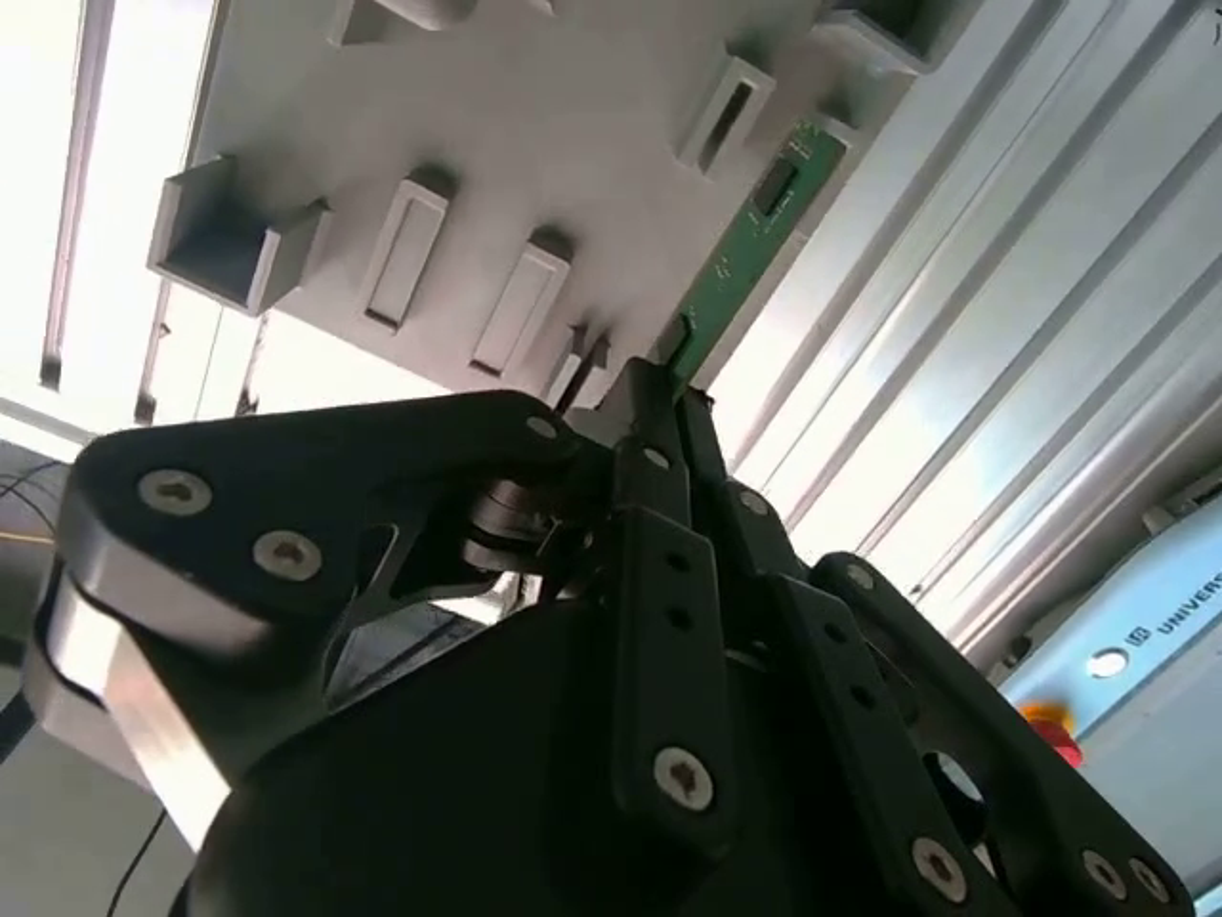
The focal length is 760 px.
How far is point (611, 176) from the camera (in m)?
0.266
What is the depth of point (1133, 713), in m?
0.354
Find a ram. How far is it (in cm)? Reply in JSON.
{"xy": [747, 249], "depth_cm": 15.8}
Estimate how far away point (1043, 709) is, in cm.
34.5
